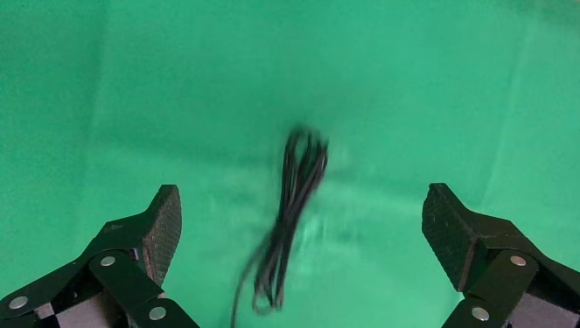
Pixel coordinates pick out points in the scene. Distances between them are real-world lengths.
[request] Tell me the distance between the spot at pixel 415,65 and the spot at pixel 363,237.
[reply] It's about 15.8 cm.
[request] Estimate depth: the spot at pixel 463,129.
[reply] Its depth is about 35.9 cm.
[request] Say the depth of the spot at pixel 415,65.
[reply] About 33.7 cm.
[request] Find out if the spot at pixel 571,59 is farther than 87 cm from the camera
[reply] No.
